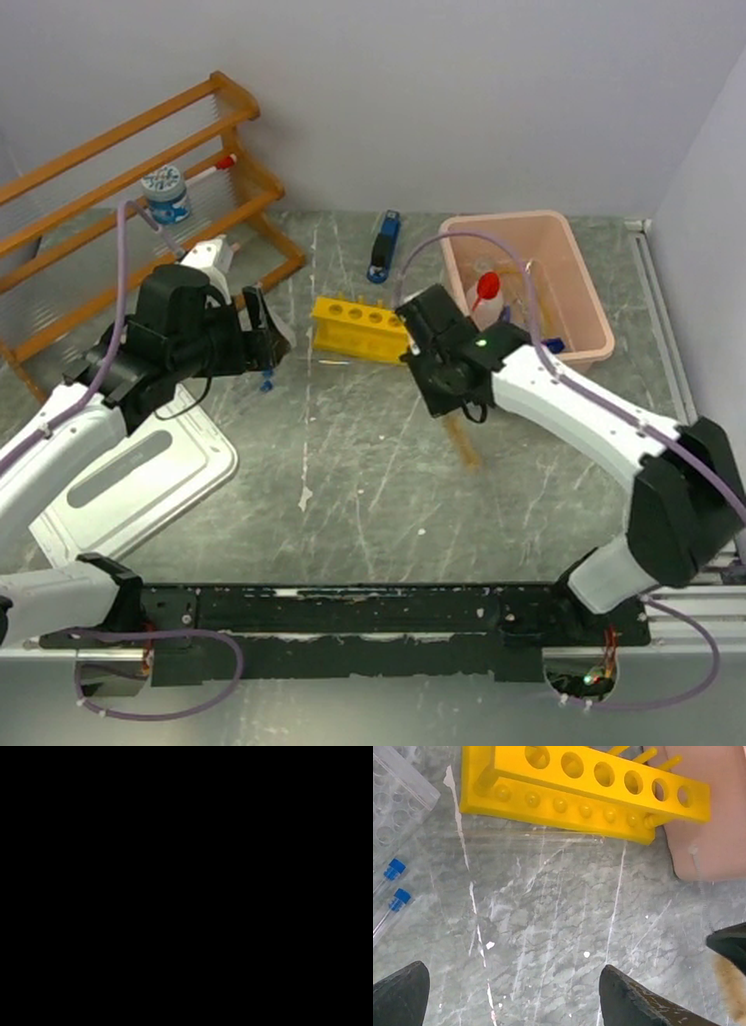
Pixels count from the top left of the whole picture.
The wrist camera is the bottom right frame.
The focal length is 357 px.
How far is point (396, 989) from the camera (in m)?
0.11
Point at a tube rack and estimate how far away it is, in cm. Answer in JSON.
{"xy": [583, 780], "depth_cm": 29.2}
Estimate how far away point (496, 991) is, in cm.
35.1
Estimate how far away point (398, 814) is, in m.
0.32
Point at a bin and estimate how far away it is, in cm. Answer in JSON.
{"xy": [715, 817], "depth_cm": 36.1}
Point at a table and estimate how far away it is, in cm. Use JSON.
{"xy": [525, 940], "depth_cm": 36.6}
